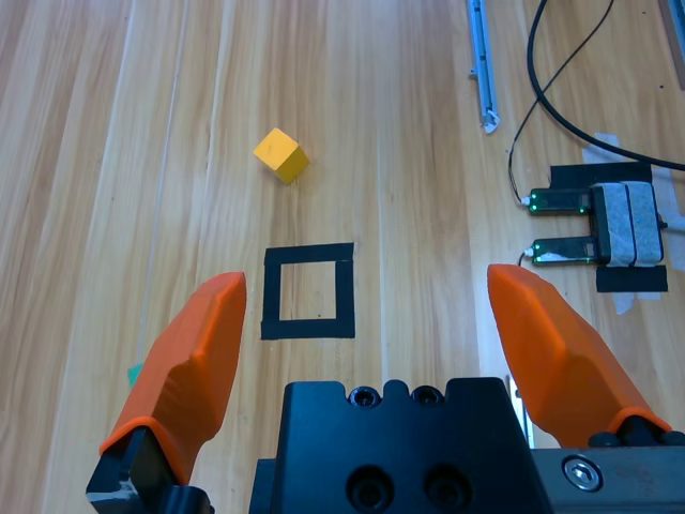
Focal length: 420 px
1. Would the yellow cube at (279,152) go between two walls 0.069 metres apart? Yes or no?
yes
